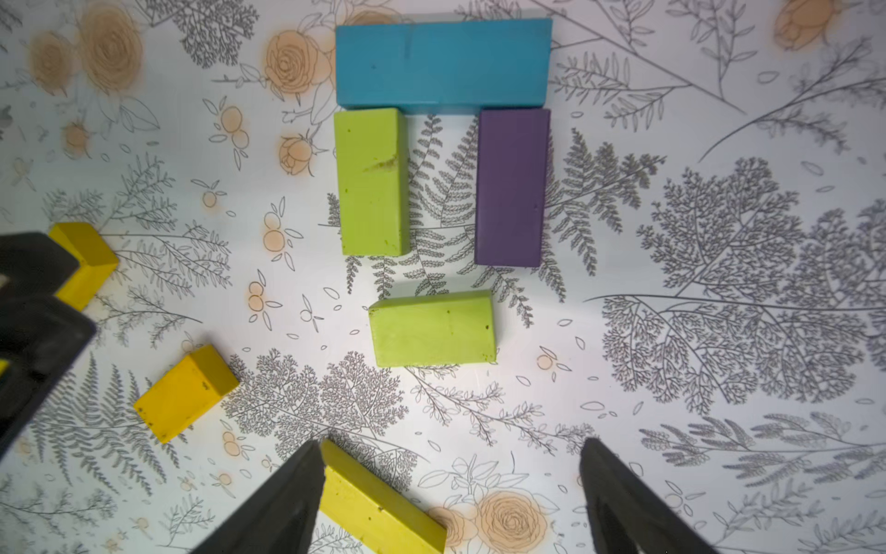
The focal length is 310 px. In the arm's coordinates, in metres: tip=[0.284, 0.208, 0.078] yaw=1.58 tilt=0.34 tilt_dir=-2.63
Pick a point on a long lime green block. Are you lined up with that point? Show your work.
Long lime green block: pixel (373, 184)
Where the gripper would land: (471, 359)
Error right in the image ~ -0.044 m
Error up in the image ~ 0.081 m
Image right, in the arm's axes = (cos(yaw), sin(yaw)) = (cos(1.58), sin(1.58)) = (-0.009, 1.000)
Image up, in the arm's axes = (-sin(yaw), cos(yaw)) = (-1.000, -0.009)
Move = error right * image right + error up * image up = -0.044 * (-0.009, 1.000) + 0.081 * (-1.000, -0.009) = (-0.081, -0.045) m
New position = tip + move = (0.284, 0.208) + (-0.081, -0.045) = (0.203, 0.163) m
Length of the move = sqrt((-0.081)**2 + (-0.045)**2) = 0.093 m
Lined up (within 0.02 m)? 0.093 >= 0.02, so no
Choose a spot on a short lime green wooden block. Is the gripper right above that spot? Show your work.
Short lime green wooden block: pixel (434, 330)
Where the gripper would land: (471, 359)
Error right in the image ~ -0.017 m
Error up in the image ~ 0.019 m
Image right, in the arm's axes = (cos(yaw), sin(yaw)) = (cos(1.58), sin(1.58)) = (-0.009, 1.000)
Image up, in the arm's axes = (-sin(yaw), cos(yaw)) = (-1.000, -0.009)
Move = error right * image right + error up * image up = -0.017 * (-0.009, 1.000) + 0.019 * (-1.000, -0.009) = (-0.019, -0.017) m
New position = tip + move = (0.284, 0.208) + (-0.019, -0.017) = (0.265, 0.191) m
Length of the move = sqrt((-0.019)**2 + (-0.017)**2) = 0.025 m
Lined up (within 0.02 m)? 0.025 >= 0.02, so no
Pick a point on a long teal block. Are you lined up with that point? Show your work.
Long teal block: pixel (444, 64)
Where the gripper would land: (471, 359)
Error right in the image ~ -0.012 m
Error up in the image ~ 0.125 m
Image right, in the arm's axes = (cos(yaw), sin(yaw)) = (cos(1.58), sin(1.58)) = (-0.009, 1.000)
Image up, in the arm's axes = (-sin(yaw), cos(yaw)) = (-1.000, -0.009)
Move = error right * image right + error up * image up = -0.012 * (-0.009, 1.000) + 0.125 * (-1.000, -0.009) = (-0.125, -0.013) m
New position = tip + move = (0.284, 0.208) + (-0.125, -0.013) = (0.159, 0.195) m
Length of the move = sqrt((-0.125)**2 + (-0.013)**2) = 0.126 m
Lined up (within 0.02 m)? 0.126 >= 0.02, so no
